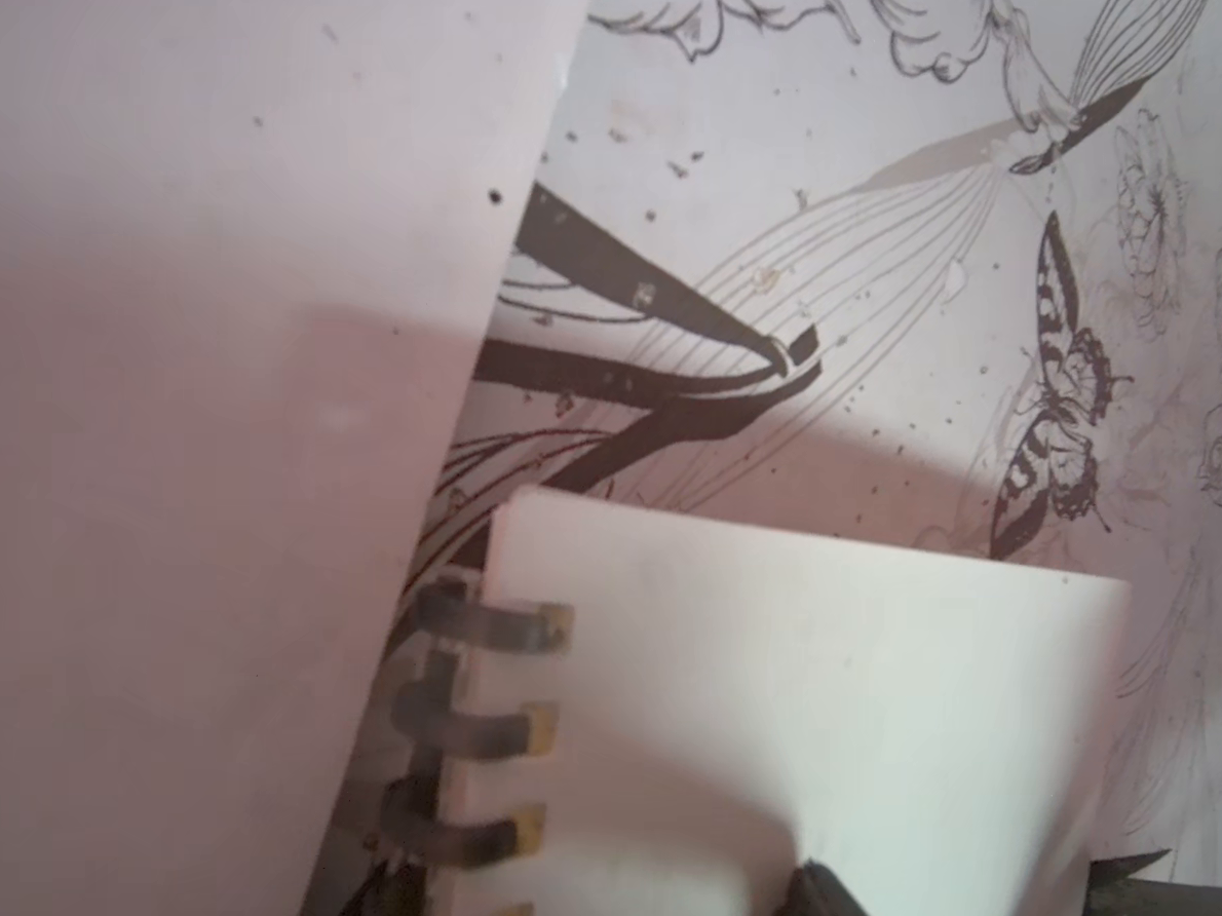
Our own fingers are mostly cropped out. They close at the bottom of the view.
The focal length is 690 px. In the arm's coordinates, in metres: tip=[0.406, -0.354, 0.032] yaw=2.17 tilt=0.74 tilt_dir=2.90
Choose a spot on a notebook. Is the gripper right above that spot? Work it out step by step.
Notebook: pixel (791, 696)
Going straight down, the gripper lands at: (612, 902)
Error right in the picture ≈ 0.021 m
Error up in the picture ≈ 0.027 m
Picture right, in the arm's axes = (cos(yaw), sin(yaw)) = (cos(2.17), sin(2.17)) = (-0.564, 0.826)
Picture up, in the arm's axes = (-sin(yaw), cos(yaw)) = (-0.826, -0.564)
Move = error right × picture right + error up × picture up = 0.021 × (-0.564, 0.826) + 0.027 × (-0.826, -0.564) = (-0.034, 0.002) m
Goal = tip + move = (0.406, -0.354) + (-0.034, 0.002) = (0.372, -0.352) m
Distance to move = √((-0.034)² + 0.002²) = 0.034 m
Lined up (within 0.02 m)? 0.034 ≥ 0.02, so no
